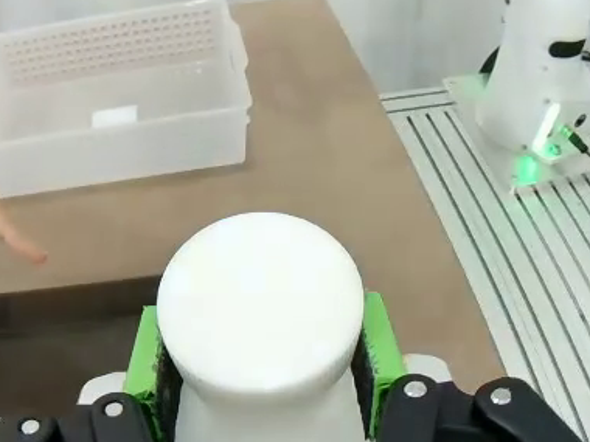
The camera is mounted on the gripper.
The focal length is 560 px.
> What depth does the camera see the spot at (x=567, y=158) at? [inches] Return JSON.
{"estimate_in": 30.0}
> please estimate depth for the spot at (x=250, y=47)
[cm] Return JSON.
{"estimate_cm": 67.1}
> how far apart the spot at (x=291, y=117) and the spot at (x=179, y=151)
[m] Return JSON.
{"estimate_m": 0.136}
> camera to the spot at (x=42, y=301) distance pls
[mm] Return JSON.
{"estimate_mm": 393}
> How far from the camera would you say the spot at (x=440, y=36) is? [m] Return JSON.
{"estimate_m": 1.671}
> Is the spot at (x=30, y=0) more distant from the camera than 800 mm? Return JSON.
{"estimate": true}
